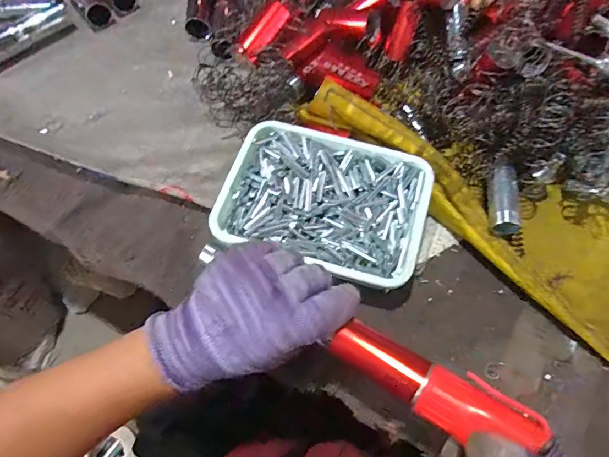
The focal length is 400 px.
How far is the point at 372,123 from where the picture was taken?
1.187 ft

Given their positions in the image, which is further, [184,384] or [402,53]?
[402,53]

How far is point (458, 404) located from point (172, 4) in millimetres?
522

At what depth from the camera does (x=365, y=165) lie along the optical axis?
0.37 m

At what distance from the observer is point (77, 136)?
431mm

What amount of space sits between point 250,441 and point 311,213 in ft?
0.86

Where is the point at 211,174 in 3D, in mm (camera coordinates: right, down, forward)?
(-91, -54, 405)

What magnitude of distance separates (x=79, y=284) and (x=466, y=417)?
2.874 feet

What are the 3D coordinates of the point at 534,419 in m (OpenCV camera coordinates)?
(0.130, 0.108, 0.220)

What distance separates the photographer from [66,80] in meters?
0.46

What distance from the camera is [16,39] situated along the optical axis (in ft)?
1.55

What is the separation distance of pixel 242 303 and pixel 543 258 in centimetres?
27.9

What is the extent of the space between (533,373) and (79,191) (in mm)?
444

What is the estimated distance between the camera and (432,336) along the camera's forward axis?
33.2 centimetres

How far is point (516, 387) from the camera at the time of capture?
0.31 metres

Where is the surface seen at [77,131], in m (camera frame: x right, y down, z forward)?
(-0.234, -0.100, 0.434)

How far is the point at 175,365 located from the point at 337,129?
25.2cm

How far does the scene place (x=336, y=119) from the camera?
38.6 cm

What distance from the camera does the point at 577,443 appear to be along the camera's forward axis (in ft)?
0.98

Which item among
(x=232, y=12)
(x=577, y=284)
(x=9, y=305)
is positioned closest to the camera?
(x=577, y=284)

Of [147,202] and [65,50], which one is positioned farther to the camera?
[65,50]

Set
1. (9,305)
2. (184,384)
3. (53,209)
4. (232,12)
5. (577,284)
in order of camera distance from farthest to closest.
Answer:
(9,305), (232,12), (53,209), (577,284), (184,384)

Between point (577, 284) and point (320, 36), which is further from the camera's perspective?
point (320, 36)
